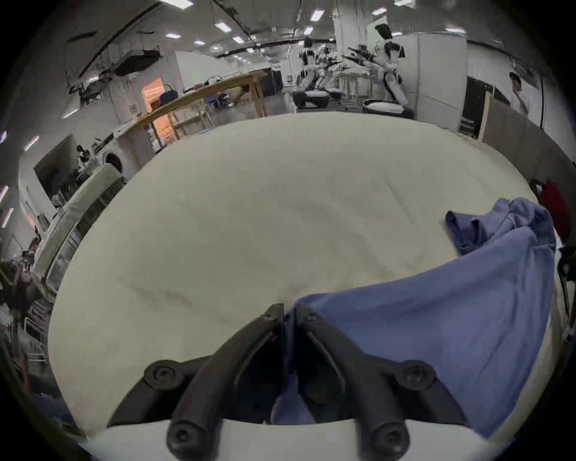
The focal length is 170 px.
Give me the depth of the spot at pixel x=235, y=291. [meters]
0.177
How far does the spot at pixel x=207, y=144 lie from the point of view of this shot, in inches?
23.2
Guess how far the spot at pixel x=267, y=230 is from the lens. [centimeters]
23.2
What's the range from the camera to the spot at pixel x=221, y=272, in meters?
0.196
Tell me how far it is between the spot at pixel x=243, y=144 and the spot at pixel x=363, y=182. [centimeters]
39.9
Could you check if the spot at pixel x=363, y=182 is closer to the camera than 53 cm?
Yes.
